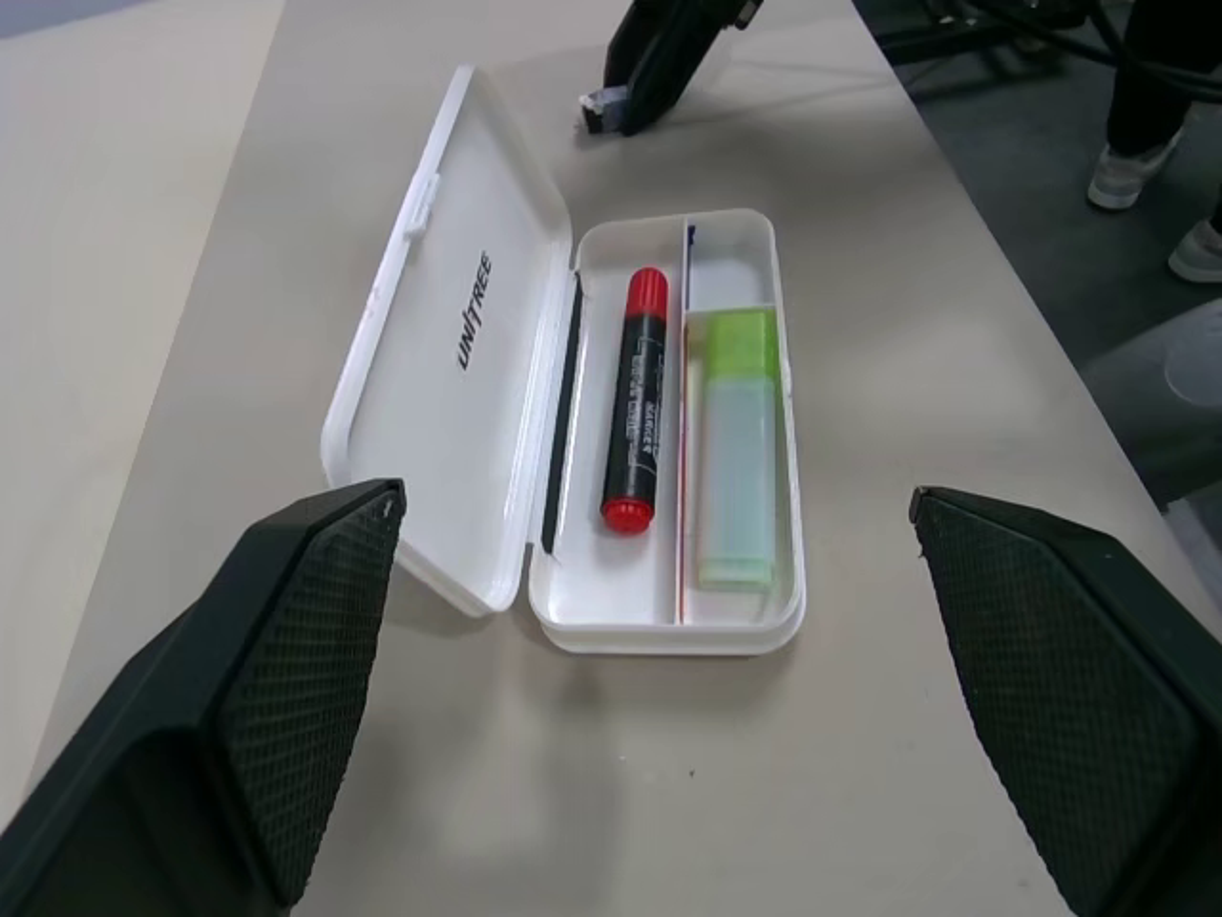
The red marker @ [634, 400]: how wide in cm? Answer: 1.7 cm
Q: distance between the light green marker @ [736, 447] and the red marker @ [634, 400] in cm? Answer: 4.1 cm
